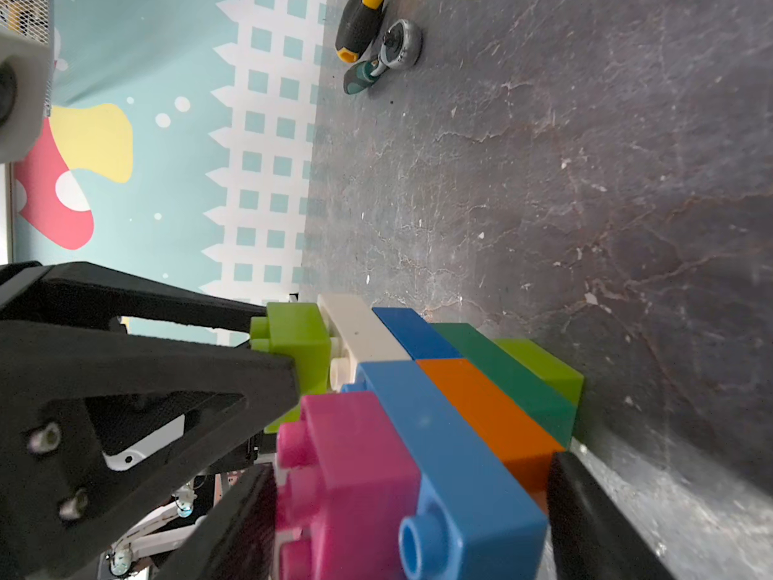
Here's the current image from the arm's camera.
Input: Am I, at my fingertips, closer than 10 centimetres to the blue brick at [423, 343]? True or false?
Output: true
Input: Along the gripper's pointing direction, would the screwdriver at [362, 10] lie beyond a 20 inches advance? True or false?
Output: false
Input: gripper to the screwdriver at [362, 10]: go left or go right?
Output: left
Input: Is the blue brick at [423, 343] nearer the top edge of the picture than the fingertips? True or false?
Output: true
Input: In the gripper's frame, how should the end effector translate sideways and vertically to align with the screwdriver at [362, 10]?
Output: left: 3.9 centimetres, then up: 10.7 centimetres
